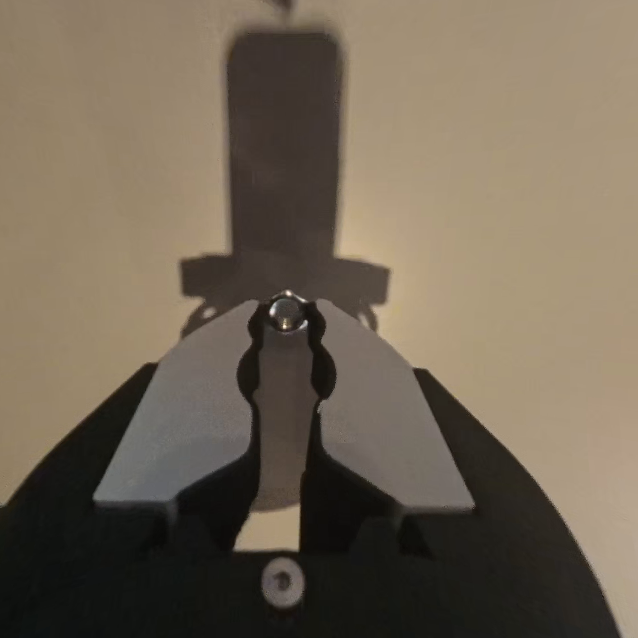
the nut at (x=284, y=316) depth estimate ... 13.9 cm
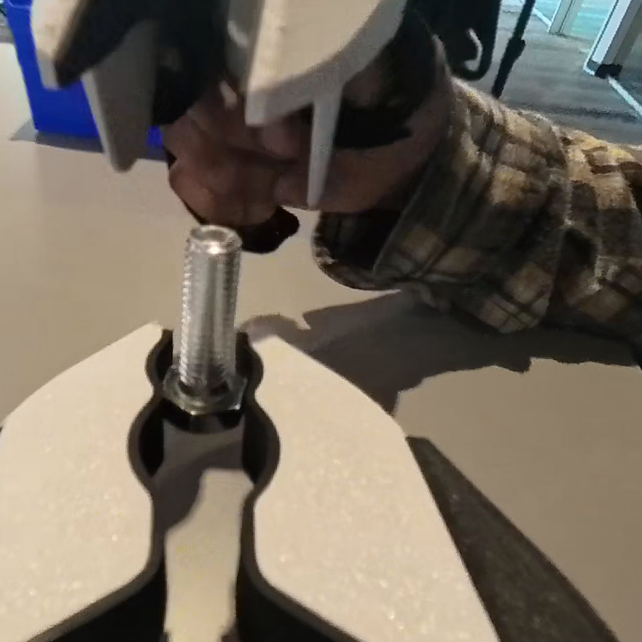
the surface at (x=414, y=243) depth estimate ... 27.3 cm
